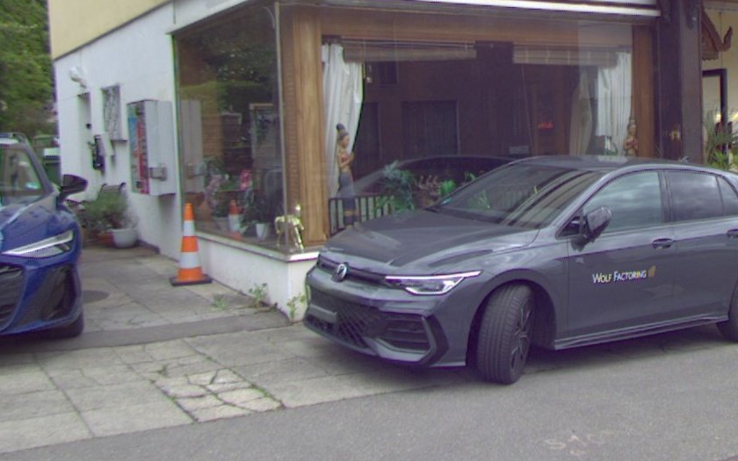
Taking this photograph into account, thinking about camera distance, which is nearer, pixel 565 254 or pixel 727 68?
pixel 565 254

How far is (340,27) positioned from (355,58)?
0.29 meters

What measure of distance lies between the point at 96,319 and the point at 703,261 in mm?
4823

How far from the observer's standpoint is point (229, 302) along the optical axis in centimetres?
797

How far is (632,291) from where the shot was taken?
6.03 metres

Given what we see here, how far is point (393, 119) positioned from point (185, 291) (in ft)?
16.8

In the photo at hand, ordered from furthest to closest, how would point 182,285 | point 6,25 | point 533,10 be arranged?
point 6,25 > point 182,285 > point 533,10

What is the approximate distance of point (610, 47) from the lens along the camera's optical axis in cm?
907

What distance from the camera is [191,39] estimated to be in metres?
9.78

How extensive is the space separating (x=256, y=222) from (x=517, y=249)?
3.67 meters

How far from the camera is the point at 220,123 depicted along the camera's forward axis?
1200 centimetres

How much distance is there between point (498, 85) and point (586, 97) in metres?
1.62

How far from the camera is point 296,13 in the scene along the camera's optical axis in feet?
24.3

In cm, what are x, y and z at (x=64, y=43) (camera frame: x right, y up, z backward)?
(-518, 313, -1582)

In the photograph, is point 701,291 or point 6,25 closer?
point 701,291

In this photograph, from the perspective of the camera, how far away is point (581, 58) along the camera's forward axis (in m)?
8.88

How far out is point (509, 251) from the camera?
5496 mm

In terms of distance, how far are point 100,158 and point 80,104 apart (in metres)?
1.94

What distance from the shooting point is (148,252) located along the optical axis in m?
11.1

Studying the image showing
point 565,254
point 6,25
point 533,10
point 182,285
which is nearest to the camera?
point 565,254

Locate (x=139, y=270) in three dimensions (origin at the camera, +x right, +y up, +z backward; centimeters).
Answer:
(-242, -40, -994)

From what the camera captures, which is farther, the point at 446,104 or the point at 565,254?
the point at 446,104

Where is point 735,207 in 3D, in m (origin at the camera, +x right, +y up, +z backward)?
(3.06, 0.17, -6.93)
